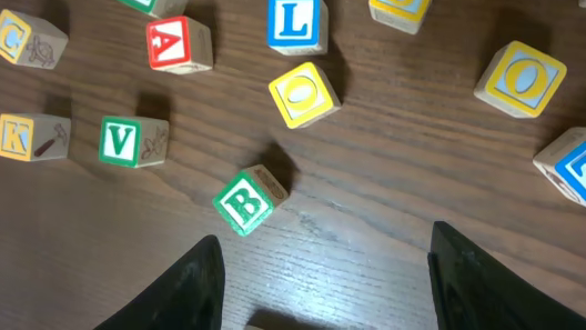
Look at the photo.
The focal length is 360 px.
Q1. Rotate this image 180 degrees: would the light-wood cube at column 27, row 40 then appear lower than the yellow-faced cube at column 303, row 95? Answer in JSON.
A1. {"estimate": "yes"}

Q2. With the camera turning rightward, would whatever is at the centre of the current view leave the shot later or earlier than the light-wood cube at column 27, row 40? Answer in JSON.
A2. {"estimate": "later"}

